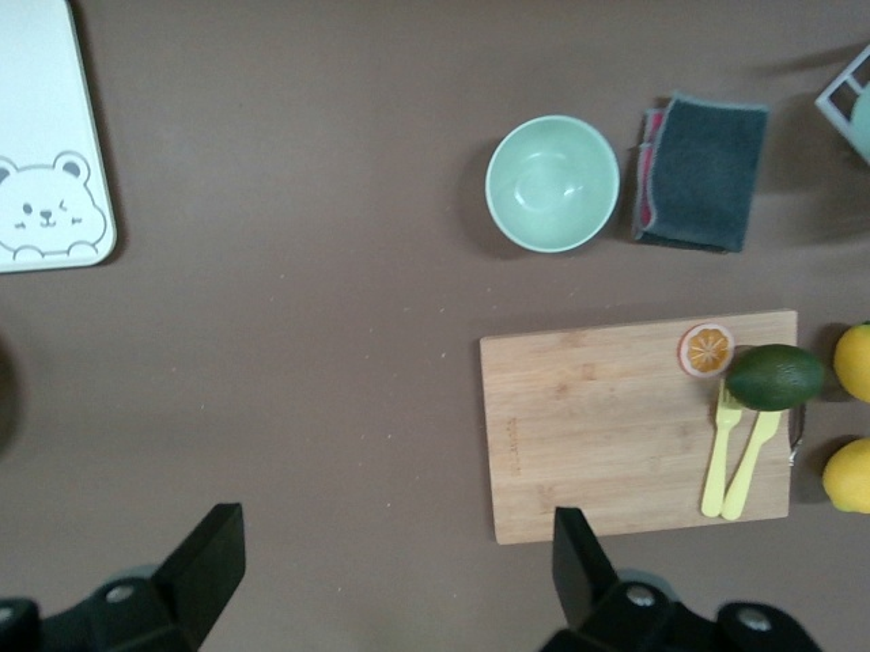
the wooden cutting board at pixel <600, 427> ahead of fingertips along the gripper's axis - 15.2 inches
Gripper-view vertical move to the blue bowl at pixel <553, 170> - Up
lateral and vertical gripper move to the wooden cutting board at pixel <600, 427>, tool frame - Right 7.4 inches, down 3.6 inches
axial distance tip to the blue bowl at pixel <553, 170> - 14.4 inches
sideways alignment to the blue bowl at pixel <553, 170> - Right 5.0 inches
